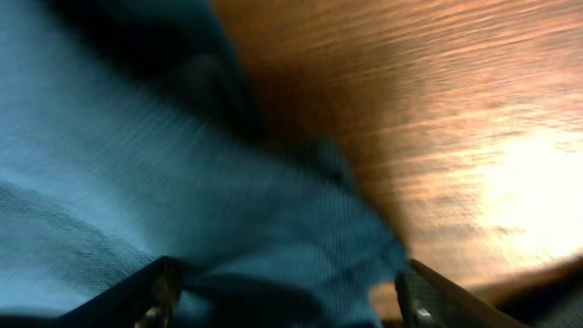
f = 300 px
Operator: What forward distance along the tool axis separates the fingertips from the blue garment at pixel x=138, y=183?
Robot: 0.7 cm
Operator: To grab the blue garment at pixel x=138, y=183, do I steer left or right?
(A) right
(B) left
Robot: B
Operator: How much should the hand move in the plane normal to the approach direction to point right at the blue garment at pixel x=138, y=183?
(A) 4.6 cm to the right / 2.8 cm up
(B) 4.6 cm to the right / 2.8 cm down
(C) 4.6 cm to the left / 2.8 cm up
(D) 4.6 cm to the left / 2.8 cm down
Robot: C
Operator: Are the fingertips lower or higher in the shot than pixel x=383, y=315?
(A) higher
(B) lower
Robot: A
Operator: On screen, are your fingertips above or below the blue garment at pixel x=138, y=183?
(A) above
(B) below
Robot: B
